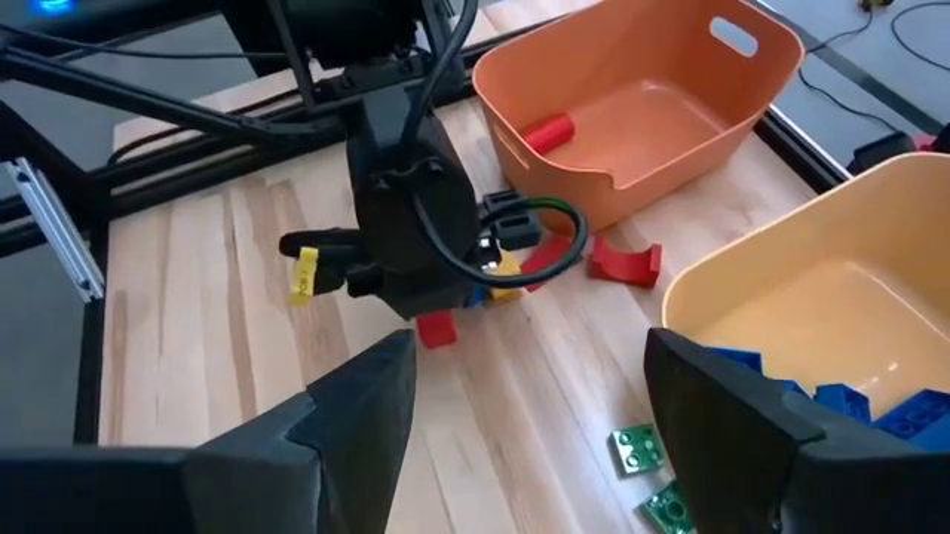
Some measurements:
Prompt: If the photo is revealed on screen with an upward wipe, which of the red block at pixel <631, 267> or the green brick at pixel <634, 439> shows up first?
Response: the green brick

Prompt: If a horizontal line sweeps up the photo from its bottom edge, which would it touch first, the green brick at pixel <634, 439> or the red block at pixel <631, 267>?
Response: the green brick

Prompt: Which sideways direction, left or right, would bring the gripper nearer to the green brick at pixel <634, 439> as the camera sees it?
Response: right

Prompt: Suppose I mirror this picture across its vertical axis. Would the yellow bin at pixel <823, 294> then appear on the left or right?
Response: left

